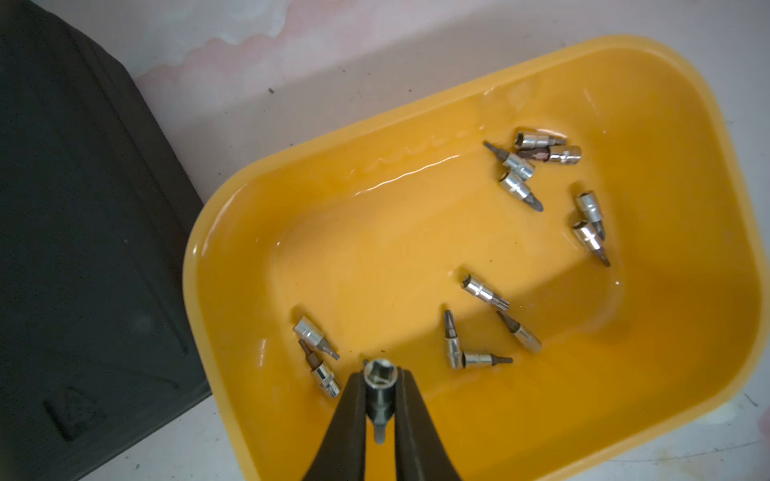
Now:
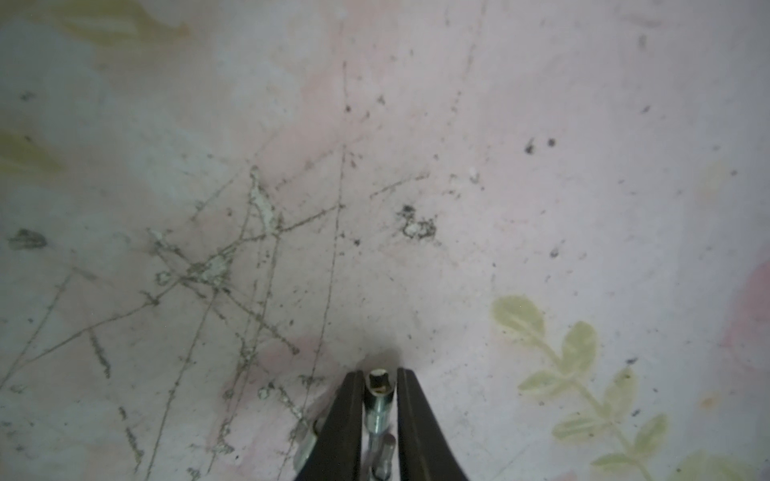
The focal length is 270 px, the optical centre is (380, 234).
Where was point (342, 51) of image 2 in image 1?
out of view
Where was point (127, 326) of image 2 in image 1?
out of view
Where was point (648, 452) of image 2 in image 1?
out of view
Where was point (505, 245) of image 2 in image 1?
out of view
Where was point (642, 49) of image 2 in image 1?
out of view
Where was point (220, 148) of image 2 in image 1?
out of view
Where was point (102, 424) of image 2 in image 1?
out of view
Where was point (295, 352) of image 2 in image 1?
out of view
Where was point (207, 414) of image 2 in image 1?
out of view
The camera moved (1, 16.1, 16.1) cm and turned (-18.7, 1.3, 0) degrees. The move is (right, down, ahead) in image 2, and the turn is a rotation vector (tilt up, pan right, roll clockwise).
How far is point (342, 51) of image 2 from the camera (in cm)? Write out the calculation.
Match in image 1: out of view, so can't triangulate
Depth by eye ≈ 6.7 cm
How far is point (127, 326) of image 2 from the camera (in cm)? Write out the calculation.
Match in image 1: out of view, so can't triangulate
Depth by eye ≈ 8.6 cm
